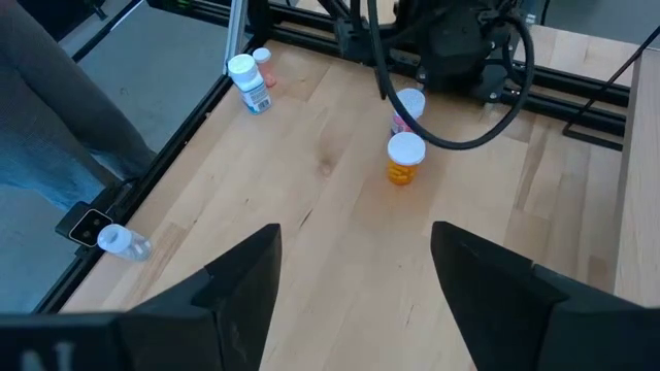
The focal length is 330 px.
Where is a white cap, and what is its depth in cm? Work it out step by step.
Location: (406, 145)
Edge pixels: (388, 148), (425, 148)
Apparent size = 425 - 388 = 37 px
Real size: about 4.4 cm
Distance = focal length * real size / apparent size = 330 * 4.4 / 37 = 39.2 cm
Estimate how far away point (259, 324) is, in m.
0.082
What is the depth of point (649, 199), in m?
0.265
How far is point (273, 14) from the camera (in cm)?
62.4
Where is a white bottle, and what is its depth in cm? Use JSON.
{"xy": [120, 241], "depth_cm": 38.8}
